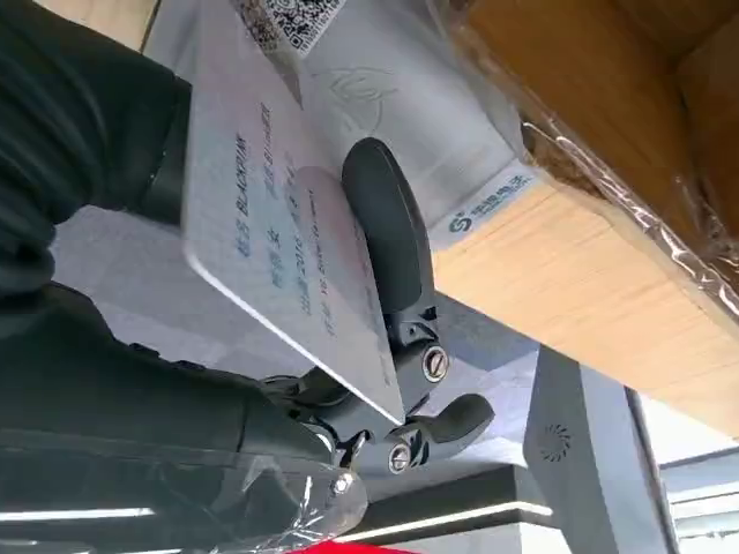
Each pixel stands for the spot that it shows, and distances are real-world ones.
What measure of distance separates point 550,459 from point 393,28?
49.91 inches

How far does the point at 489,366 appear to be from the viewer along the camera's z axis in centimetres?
210.0

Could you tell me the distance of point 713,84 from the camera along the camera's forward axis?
0.296ft

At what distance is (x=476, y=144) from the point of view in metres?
0.161

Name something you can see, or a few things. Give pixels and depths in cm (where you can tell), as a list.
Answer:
- card [282,248]
- sensor [422,128]: 15.8 cm

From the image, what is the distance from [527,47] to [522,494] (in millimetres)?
3752

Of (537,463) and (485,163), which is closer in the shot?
(485,163)

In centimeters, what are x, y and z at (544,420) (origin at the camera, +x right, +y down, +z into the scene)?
(45.5, 37.3, 126.4)

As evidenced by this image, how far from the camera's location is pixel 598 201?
7.7cm

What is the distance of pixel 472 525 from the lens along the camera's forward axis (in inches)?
136.91

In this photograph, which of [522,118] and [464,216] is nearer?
[522,118]

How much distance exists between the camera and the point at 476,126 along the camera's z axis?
6.16 inches

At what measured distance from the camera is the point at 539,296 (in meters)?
0.274

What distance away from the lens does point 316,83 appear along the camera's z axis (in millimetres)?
149

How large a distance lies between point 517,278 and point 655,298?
8.4 cm

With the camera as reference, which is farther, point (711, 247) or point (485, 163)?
point (485, 163)

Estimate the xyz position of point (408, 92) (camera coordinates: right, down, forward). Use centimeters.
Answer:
(1.2, -5.6, 15.0)

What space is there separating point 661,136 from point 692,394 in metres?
0.368
